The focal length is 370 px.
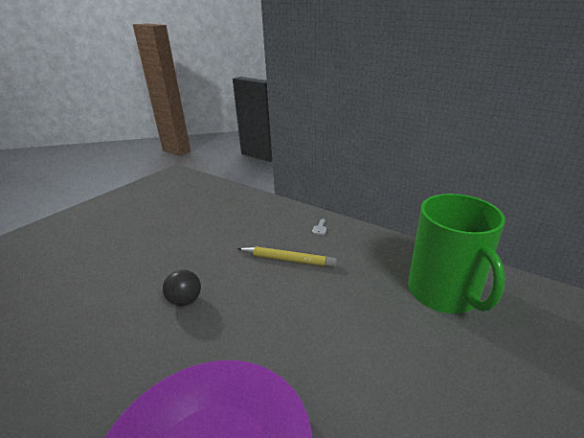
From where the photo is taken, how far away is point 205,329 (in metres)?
0.391

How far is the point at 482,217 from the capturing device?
1.291 feet

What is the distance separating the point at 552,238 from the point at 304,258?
1.819ft

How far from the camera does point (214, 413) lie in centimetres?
30.6

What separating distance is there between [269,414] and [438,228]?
22.7 centimetres

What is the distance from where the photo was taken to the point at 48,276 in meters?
0.481

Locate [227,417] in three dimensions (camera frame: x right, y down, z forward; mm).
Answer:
(-52, 162, 302)

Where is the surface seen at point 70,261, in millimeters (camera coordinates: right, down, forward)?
(-285, 55, 506)

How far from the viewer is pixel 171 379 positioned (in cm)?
32.0

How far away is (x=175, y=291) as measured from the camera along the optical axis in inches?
15.73

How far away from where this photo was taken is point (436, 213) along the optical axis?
0.414 m

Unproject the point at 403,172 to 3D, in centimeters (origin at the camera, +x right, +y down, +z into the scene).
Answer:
(25.8, -10.8, 83.0)

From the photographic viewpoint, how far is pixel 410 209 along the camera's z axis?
0.861 m

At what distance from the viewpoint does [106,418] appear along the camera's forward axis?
0.314 m
